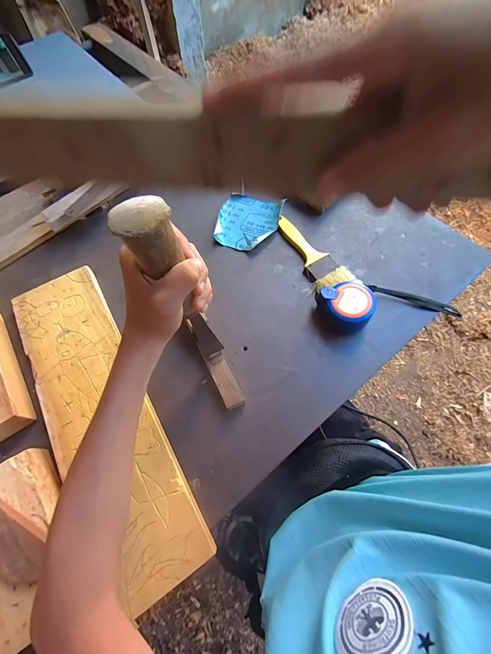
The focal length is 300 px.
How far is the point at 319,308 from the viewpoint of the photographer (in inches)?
16.26

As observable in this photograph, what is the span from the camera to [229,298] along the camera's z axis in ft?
1.413

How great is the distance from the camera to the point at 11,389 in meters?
0.357

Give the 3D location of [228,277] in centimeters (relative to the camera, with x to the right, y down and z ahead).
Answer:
(-2.5, -7.4, 44.5)

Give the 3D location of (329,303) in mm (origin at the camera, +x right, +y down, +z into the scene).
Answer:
(106, -29, 377)

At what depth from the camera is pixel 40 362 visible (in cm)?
37.8

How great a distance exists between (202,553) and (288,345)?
245 millimetres

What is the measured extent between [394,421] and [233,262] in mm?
882

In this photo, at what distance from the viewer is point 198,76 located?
1.151 m

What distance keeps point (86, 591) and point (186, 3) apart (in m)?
1.467

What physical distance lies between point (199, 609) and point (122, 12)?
1841 mm

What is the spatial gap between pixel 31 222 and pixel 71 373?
11.80 inches

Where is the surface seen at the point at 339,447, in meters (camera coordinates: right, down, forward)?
(0.129, 0.166, 0.413)

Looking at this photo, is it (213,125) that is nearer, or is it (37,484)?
(213,125)

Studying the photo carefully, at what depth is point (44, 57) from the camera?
2.368 ft

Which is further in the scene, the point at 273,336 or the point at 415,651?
the point at 273,336

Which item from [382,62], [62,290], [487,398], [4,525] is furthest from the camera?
[487,398]

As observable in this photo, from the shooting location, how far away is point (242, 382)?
0.379m

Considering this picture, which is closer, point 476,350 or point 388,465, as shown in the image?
point 388,465

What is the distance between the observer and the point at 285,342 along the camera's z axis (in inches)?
15.84

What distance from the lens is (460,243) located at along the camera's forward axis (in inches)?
17.46

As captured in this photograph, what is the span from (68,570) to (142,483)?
111 millimetres

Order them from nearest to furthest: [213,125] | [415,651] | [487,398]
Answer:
[213,125], [415,651], [487,398]
